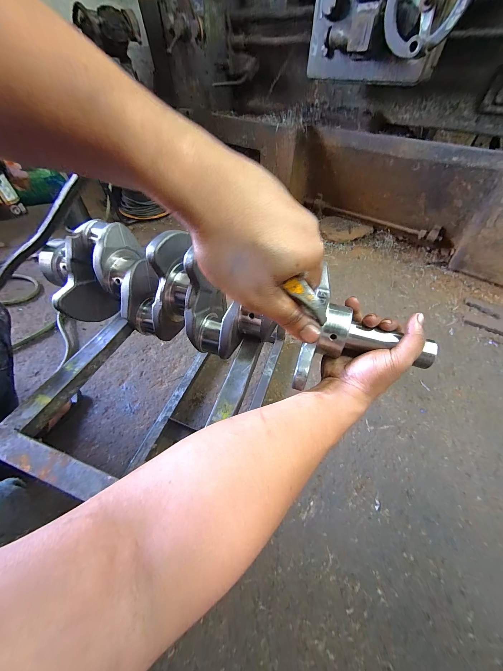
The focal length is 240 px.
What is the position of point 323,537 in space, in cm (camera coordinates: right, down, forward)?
(13.9, 39.2, 46.3)

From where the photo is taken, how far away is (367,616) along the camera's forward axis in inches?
15.65

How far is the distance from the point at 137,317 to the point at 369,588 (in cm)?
60.8

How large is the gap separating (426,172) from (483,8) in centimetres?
41.0

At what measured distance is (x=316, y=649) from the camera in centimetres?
37.4

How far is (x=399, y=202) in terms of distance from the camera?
42.97 inches

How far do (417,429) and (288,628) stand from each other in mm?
480

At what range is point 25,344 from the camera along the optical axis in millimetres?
756

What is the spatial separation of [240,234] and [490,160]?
1.197 m

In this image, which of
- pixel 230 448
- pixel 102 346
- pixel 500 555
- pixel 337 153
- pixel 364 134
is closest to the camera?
pixel 230 448

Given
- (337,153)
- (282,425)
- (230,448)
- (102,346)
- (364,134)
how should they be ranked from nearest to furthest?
(230,448) → (282,425) → (102,346) → (364,134) → (337,153)

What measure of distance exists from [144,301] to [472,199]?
123.3 centimetres

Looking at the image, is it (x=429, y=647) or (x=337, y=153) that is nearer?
(x=429, y=647)

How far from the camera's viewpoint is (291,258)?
14.7 cm

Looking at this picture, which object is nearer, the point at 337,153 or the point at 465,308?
the point at 465,308

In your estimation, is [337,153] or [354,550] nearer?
[354,550]

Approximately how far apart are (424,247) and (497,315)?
466mm

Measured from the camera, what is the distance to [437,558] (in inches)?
17.23

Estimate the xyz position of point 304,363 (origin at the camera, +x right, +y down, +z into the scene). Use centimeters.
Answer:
(5.9, 3.2, 26.7)

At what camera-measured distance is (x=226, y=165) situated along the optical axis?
13.3 centimetres

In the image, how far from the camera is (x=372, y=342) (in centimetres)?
28.4

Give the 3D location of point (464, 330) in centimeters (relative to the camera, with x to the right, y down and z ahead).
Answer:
(74.5, -1.7, 83.3)

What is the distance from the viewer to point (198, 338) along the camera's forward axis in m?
0.345
